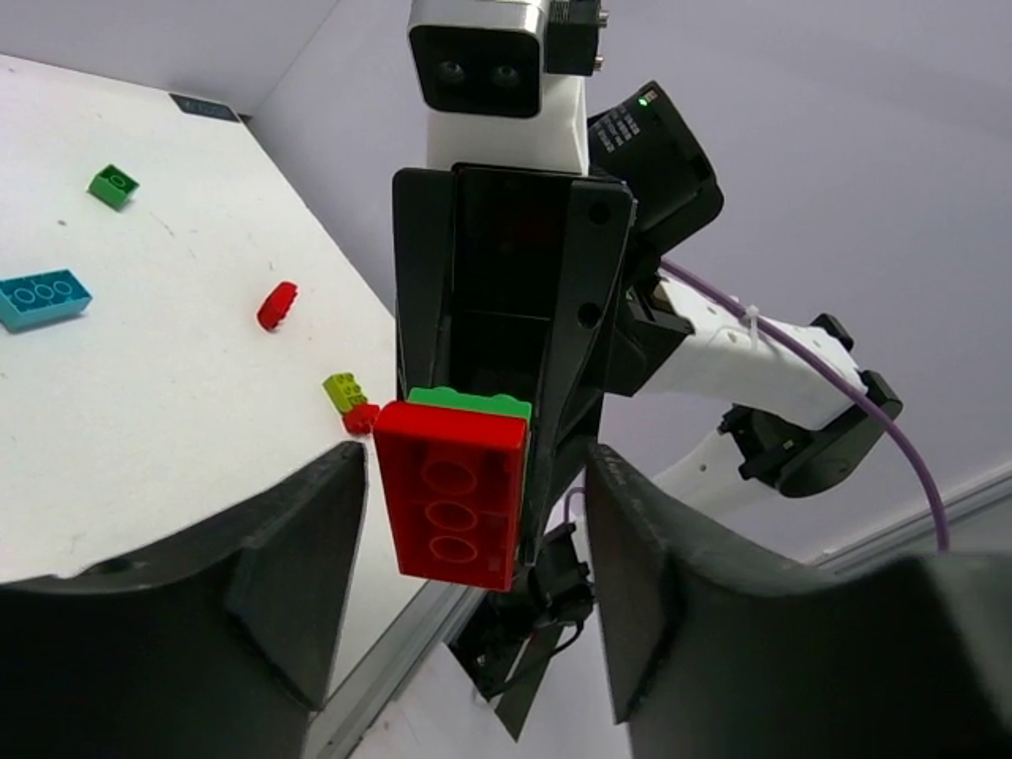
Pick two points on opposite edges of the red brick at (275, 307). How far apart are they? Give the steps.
Real span: about 6.2 cm
Edge pixels: (261, 327), (293, 284)
Span in pixels = sqrt((293 - 261)^2 + (327 - 284)^2) = 54 px
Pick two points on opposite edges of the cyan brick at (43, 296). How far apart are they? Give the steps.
Real span: about 4.0 cm
Edge pixels: (40, 274), (48, 322)
Span in pixels = sqrt((48 - 40)^2 + (322 - 274)^2) = 49 px
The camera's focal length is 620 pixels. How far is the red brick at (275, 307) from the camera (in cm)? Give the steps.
Distance = focal length * real span / span in pixels = 620 * 6.2 / 54 = 71.2 cm
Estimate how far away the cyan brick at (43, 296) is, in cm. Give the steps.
Distance = focal length * real span / span in pixels = 620 * 4.0 / 49 = 50.6 cm
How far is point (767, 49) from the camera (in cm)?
72.3
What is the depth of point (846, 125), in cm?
71.5
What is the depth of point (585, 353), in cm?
20.5
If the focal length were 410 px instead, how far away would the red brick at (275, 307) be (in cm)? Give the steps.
Distance = focal length * real span / span in pixels = 410 * 6.2 / 54 = 47.1 cm
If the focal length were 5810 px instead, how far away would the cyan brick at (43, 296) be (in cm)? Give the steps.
Distance = focal length * real span / span in pixels = 5810 * 4.0 / 49 = 474.3 cm
